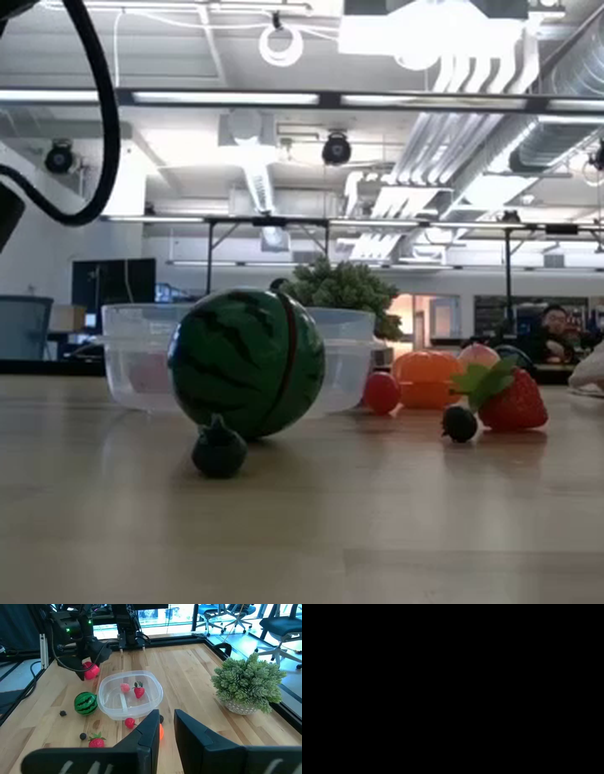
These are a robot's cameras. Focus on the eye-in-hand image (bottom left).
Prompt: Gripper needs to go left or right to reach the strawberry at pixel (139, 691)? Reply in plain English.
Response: To bring the tool in line with the strawberry at pixel (139, 691), nudge it left.

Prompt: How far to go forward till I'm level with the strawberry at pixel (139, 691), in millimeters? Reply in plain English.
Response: The forward distance from the fingertips along the gripper's axis to the strawberry at pixel (139, 691) is 322 millimeters.

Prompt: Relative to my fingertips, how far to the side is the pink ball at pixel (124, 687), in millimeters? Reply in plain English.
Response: Lining my fingers up with the pink ball at pixel (124, 687) takes a sideways move of 105 millimeters left.

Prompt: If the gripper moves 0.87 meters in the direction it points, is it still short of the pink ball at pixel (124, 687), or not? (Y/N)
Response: N

